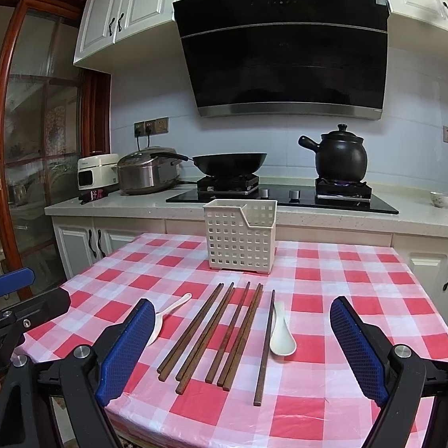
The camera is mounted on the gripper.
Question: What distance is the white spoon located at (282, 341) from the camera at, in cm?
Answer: roughly 31.6 centimeters

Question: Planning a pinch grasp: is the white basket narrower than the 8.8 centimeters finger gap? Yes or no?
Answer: no

